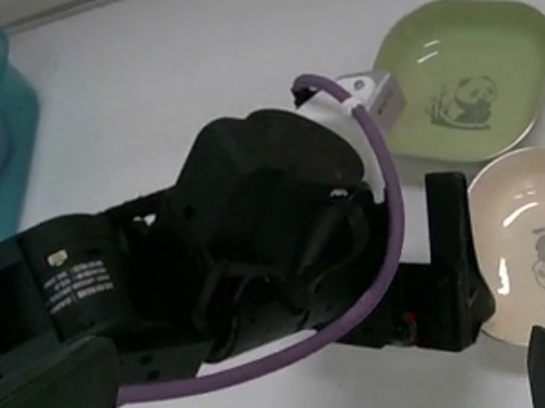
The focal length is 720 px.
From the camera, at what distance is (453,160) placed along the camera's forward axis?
534 millimetres

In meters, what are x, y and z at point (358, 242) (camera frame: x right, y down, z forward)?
(0.041, 0.018, 0.335)

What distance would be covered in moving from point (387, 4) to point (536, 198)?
246mm

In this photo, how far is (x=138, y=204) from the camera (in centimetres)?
33.4

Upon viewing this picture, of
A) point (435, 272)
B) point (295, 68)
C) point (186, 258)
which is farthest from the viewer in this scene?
point (295, 68)

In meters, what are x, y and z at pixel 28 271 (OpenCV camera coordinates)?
(-0.095, 0.027, 0.292)

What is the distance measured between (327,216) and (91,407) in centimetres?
17.8

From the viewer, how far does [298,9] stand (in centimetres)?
70.3

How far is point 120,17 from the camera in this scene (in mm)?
828

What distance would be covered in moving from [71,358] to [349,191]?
0.624 feet

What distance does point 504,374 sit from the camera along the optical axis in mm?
458

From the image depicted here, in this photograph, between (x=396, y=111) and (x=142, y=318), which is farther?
(x=396, y=111)

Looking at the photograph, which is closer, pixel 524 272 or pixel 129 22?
pixel 524 272

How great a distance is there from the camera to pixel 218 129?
0.294 meters

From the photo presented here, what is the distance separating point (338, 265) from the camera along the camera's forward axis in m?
0.337

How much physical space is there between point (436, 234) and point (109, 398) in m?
0.271

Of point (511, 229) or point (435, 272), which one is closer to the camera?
point (435, 272)

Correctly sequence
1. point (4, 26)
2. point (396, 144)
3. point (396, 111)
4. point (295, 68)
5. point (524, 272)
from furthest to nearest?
point (4, 26) > point (295, 68) > point (396, 144) > point (524, 272) > point (396, 111)

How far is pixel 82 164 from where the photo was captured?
75.0cm

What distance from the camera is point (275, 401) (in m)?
0.531

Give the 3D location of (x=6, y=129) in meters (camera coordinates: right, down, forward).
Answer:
(-0.270, -0.075, 0.770)

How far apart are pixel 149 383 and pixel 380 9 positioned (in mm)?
461

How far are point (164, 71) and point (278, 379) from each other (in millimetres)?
361
